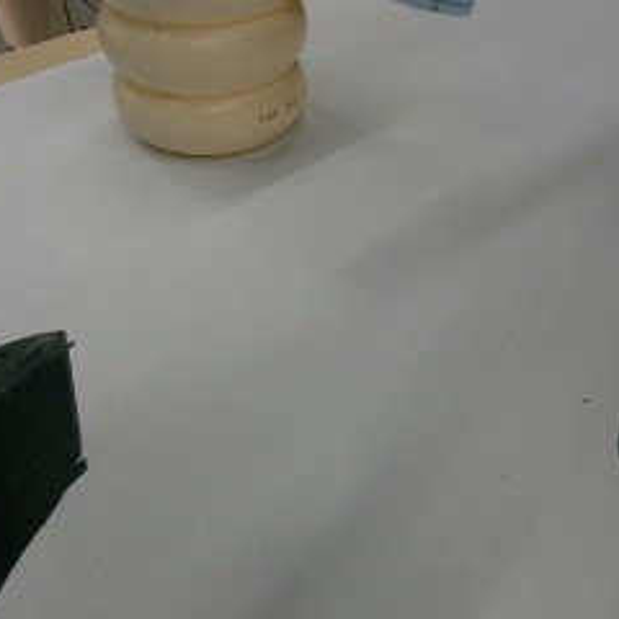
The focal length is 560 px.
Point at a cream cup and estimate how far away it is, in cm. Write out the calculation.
Location: (202, 81)
Opposite edges: (114, 78), (303, 78)
Span in pixels = 303 - 114 = 189 px
Physical span ≈ 9.4 cm
Distance from the camera = focal length × physical span / span in pixels = 560 × 9.4 / 189 = 27.9 cm
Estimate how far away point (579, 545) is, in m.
0.163
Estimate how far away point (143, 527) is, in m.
0.166
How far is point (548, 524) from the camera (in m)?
0.167
